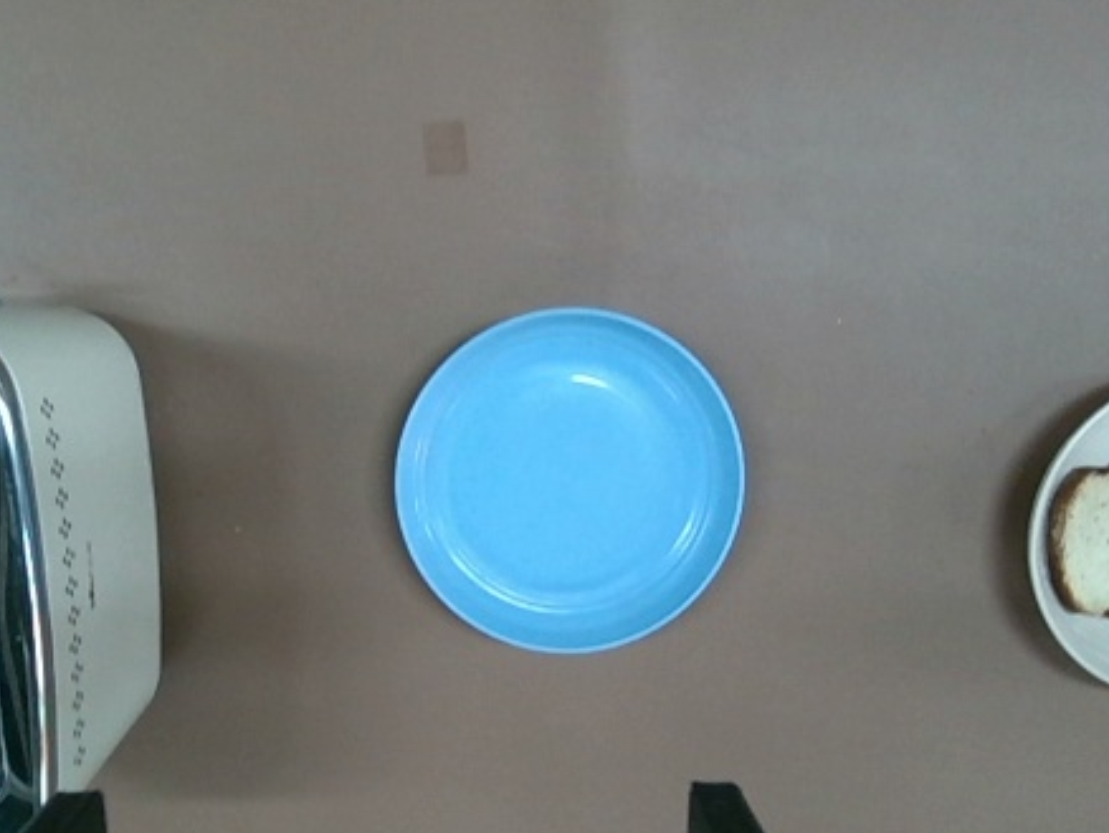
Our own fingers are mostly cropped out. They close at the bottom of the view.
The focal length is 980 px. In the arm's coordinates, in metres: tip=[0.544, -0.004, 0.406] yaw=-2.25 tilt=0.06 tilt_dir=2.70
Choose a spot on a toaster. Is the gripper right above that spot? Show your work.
Toaster: pixel (94, 555)
Where the gripper would land: (438, 446)
Error right in the picture ≈ -0.159 m
Error up in the picture ≈ -0.031 m
Picture right, in the arm's axes = (cos(yaw), sin(yaw)) = (cos(-2.25), sin(-2.25)) = (-0.628, -0.778)
Picture up, in the arm's axes = (-sin(yaw), cos(yaw)) = (0.778, -0.628)
Move = error right * picture right + error up * picture up = -0.159 * (-0.628, -0.778) + (-0.031) * (0.778, -0.628) = (0.076, 0.143) m
Target = tip + move = (0.544, -0.004) + (0.076, 0.143) = (0.620, 0.139) m
Distance to move = sqrt(0.076^2 + 0.143^2) = 0.162 m
Lined up (within 0.02 m)? 0.162 >= 0.02, so no
